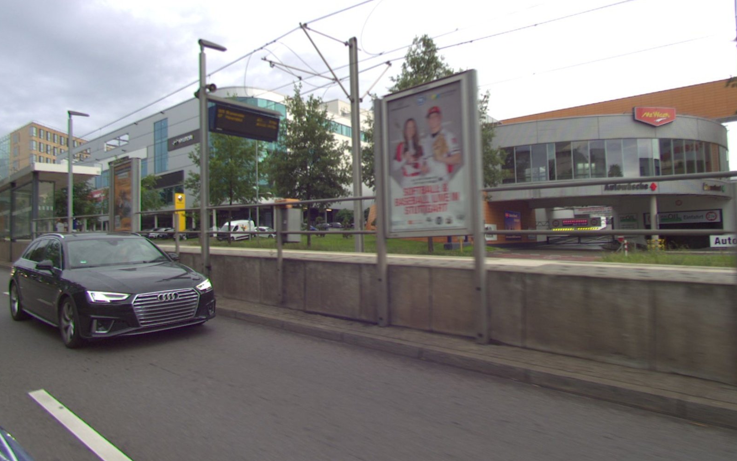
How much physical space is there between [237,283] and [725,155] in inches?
2080

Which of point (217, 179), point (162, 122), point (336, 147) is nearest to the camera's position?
point (336, 147)

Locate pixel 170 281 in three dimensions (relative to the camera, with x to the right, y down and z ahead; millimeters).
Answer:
(-3219, 808, 7566)

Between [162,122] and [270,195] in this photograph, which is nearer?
[270,195]

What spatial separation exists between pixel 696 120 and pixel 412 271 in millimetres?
46612

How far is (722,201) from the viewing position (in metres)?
49.1

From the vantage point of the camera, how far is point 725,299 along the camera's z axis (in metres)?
3.80

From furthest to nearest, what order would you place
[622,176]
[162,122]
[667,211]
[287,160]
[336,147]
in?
1. [162,122]
2. [667,211]
3. [336,147]
4. [287,160]
5. [622,176]

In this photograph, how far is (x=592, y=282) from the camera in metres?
4.46

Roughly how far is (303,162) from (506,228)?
3191 cm

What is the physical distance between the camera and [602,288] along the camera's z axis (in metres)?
4.39

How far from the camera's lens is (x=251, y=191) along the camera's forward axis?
46.5 meters

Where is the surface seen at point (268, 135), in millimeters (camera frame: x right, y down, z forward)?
(-2264, -2091, 10384)

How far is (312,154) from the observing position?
36.8 m

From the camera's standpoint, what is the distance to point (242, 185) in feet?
153

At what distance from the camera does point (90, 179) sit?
2008 cm

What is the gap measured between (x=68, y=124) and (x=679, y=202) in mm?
57415

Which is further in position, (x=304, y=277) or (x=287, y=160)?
(x=287, y=160)

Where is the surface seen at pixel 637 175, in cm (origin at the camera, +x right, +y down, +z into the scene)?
(241, -48, 411)

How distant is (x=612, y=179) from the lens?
14.1 ft

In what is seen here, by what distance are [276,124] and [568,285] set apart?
7717 mm

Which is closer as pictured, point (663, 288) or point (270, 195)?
point (663, 288)

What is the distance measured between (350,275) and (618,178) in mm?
3679
